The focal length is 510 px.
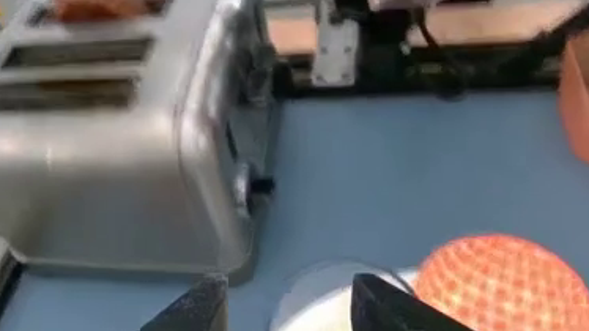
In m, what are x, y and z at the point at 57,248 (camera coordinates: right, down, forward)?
(-0.216, 0.074, 0.441)

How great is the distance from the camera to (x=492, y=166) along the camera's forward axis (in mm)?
530

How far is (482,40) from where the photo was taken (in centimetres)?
65.5

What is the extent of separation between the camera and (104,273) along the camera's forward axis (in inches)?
18.83

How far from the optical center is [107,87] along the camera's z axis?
1.220 feet

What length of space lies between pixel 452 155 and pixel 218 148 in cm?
28.2

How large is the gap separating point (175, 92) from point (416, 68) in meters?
0.340

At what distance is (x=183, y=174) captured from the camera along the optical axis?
36.1 centimetres

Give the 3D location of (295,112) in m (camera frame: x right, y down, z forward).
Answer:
(-0.001, -0.062, 0.623)

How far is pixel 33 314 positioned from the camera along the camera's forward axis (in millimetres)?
462

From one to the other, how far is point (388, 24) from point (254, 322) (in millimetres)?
341

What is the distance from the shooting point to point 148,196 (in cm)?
37.7

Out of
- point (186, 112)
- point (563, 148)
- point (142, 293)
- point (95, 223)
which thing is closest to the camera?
point (186, 112)

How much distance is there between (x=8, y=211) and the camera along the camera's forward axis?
40.5 centimetres

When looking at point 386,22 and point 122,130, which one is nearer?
point 122,130

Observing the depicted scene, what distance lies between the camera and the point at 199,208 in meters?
0.383

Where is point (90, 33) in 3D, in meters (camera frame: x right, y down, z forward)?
(-0.167, -0.107, 0.414)

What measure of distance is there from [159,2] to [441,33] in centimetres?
38.3

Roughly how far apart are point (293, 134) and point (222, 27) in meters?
0.211

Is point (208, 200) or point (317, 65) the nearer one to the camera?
point (208, 200)

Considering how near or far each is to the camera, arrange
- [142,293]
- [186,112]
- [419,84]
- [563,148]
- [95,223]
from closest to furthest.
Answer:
[186,112] < [95,223] < [142,293] < [563,148] < [419,84]

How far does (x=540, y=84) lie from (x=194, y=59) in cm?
40.8
